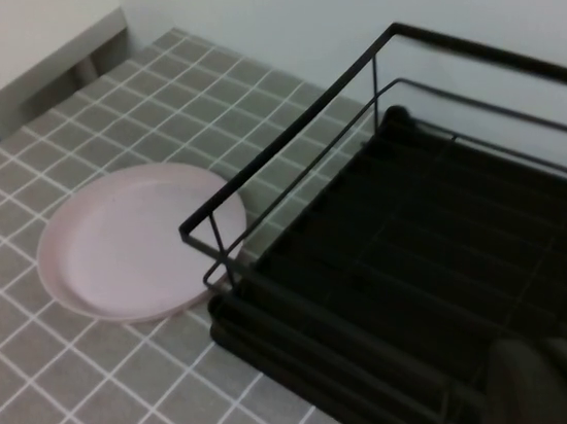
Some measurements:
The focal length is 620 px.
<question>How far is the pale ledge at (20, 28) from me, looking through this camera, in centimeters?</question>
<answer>roughly 86.4 cm</answer>
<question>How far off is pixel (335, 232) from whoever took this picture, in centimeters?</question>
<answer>roughly 54.4 cm</answer>
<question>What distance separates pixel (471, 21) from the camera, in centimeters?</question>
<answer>roughly 51.2 cm</answer>
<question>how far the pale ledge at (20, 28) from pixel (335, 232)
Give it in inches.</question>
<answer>roughly 22.9 in</answer>
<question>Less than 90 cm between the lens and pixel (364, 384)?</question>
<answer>yep</answer>
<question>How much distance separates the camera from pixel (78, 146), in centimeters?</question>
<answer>roughly 67.9 cm</answer>
